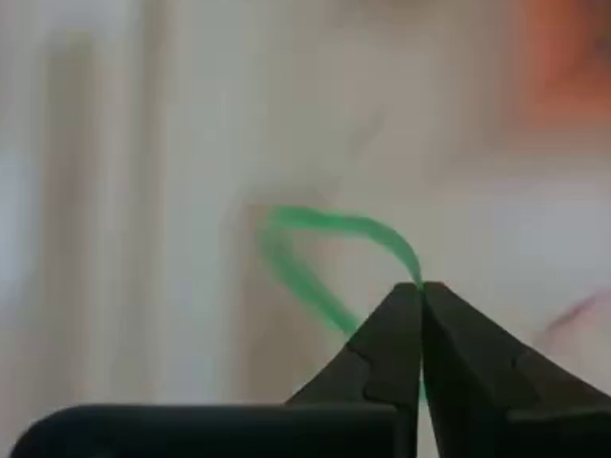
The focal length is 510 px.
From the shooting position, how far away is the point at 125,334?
215mm

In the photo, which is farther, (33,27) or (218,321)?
(33,27)

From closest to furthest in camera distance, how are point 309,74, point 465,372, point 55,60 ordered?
1. point 465,372
2. point 309,74
3. point 55,60

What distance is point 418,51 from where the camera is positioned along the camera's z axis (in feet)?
0.664

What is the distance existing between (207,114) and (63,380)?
12.2cm

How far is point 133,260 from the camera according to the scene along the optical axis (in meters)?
0.217

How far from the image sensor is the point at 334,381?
0.212ft

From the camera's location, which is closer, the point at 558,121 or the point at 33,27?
the point at 558,121

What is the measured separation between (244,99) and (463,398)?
0.557ft

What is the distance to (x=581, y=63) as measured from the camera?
188 mm

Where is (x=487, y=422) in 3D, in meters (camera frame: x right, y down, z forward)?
(0.022, 0.024, 0.061)

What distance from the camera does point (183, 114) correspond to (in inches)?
8.62

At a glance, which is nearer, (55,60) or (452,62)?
(452,62)

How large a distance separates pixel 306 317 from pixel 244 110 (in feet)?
0.288

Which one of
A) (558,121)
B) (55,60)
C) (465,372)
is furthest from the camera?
(55,60)

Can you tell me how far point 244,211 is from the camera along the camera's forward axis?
21.0 cm

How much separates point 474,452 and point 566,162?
154mm

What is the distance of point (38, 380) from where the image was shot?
0.724ft

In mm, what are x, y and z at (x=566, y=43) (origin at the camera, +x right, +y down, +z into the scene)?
(104, -74, 190)

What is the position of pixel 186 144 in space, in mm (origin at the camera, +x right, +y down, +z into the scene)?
(-48, -35, 217)

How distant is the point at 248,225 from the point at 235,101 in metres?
0.052

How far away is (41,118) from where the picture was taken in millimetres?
231

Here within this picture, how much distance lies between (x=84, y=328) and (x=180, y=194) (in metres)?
0.066
